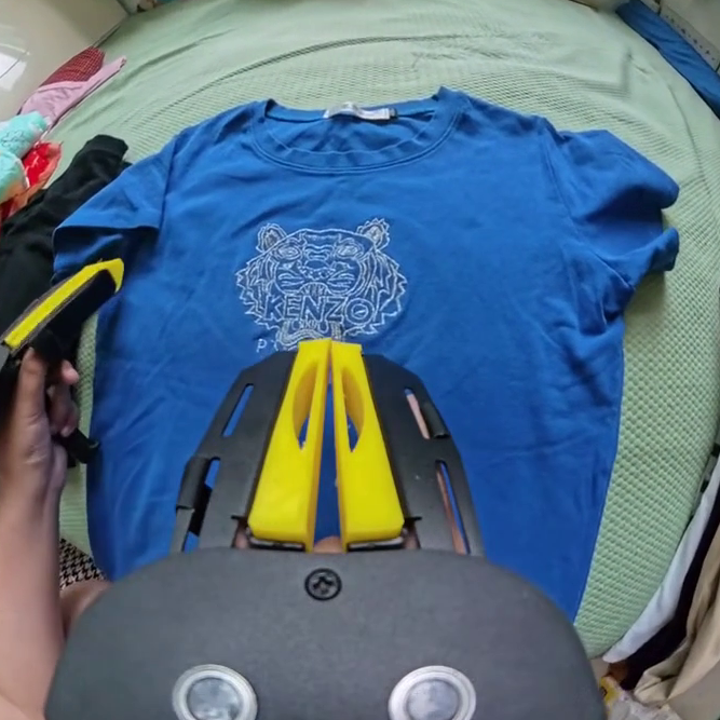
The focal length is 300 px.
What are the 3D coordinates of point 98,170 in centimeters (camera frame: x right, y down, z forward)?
(-26.5, -19.7, 19.8)

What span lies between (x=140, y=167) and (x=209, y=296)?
0.169 meters

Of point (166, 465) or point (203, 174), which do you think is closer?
point (166, 465)

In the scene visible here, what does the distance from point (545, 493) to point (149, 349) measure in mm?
294

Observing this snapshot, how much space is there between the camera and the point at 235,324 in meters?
0.196

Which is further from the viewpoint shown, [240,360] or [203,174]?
[203,174]

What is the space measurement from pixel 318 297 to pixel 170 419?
14.1cm

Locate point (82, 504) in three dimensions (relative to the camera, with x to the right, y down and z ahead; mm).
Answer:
(-269, 145, 196)

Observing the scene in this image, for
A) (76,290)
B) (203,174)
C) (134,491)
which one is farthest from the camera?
(203,174)

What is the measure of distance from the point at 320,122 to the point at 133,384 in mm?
269

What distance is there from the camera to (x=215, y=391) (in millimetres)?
191

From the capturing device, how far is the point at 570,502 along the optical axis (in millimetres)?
150

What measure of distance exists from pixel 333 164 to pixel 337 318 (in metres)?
0.129

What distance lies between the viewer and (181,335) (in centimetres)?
19.8

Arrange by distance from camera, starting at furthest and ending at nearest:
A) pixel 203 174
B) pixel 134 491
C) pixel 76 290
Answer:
1. pixel 203 174
2. pixel 134 491
3. pixel 76 290

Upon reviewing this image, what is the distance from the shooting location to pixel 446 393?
17.4 cm

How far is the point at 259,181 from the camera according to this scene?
0.212 metres

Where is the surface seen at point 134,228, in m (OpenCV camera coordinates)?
(-0.192, -0.113, 0.198)

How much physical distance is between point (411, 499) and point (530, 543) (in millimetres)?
150

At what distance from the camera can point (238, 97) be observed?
0.241 m

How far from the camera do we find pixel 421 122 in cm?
20.8

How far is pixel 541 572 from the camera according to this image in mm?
145
